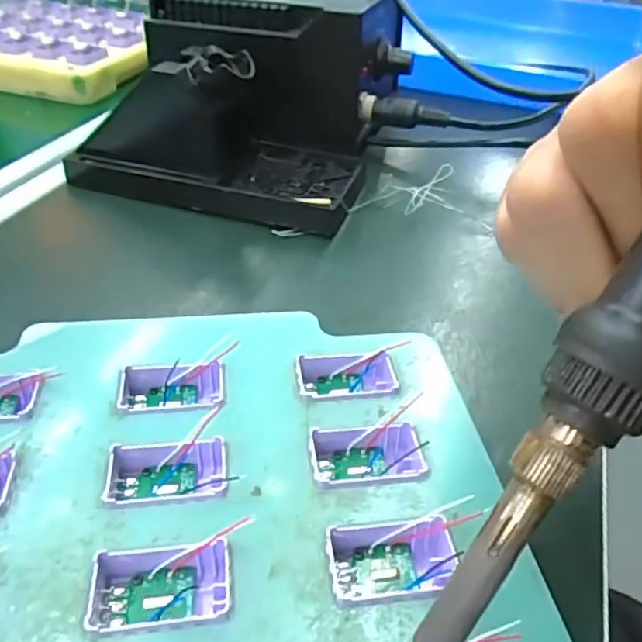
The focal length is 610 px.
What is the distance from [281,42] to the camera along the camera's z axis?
355mm

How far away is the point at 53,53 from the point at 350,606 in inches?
19.64

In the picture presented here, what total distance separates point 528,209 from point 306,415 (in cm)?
9.0

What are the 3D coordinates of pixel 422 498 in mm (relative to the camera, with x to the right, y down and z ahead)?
(27, 48, 162)

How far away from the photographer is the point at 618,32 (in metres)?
0.646

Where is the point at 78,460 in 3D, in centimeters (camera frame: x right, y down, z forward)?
(-6.6, 3.8, 16.6)

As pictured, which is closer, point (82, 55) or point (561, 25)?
point (82, 55)

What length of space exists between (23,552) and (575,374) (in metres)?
0.129

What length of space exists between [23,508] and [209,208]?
0.208 metres

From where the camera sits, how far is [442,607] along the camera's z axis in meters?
0.118

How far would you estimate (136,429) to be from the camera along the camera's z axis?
0.575ft

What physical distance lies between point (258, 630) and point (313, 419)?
6.3 centimetres

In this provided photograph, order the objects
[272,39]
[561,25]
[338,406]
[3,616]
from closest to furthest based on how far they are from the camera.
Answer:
1. [3,616]
2. [338,406]
3. [272,39]
4. [561,25]

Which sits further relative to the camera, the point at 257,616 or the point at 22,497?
the point at 22,497

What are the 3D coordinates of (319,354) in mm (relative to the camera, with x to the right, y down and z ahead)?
(-1, 11, 205)

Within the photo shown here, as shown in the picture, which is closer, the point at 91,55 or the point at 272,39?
the point at 272,39

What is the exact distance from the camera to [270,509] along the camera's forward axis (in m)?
0.157

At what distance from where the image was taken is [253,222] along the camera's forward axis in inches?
12.82

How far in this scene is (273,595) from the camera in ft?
0.458

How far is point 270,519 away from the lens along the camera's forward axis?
0.507 feet

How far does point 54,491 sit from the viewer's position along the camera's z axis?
0.157 meters

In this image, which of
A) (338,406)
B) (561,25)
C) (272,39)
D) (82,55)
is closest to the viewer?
(338,406)
